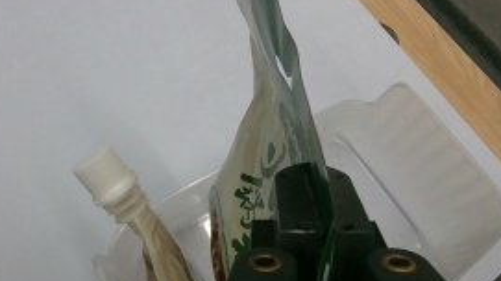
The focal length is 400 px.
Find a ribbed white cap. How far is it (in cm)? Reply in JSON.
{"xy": [104, 176], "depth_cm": 14.8}
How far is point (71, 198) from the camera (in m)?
0.301
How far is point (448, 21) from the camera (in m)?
1.336
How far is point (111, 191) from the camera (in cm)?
15.0
